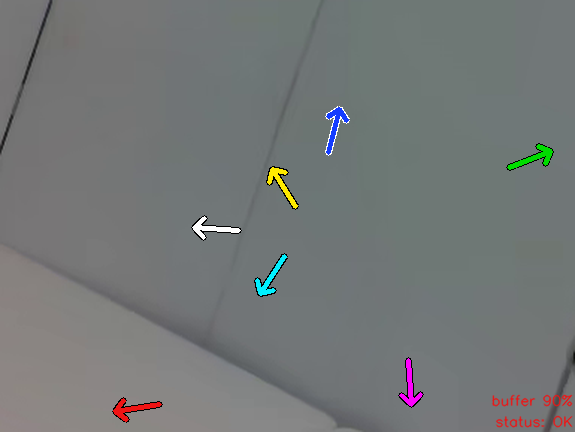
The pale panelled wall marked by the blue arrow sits 100 centimetres from the camera.
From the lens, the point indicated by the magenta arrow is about 90 centimetres away.
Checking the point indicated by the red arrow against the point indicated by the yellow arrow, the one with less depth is the point indicated by the red arrow.
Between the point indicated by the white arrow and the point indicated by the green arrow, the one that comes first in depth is the point indicated by the green arrow.
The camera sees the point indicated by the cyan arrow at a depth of 101 centimetres.
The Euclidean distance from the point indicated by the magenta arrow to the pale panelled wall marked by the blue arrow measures 32 centimetres.
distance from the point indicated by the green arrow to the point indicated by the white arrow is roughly 42 centimetres
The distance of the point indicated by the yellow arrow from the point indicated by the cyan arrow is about 14 centimetres.
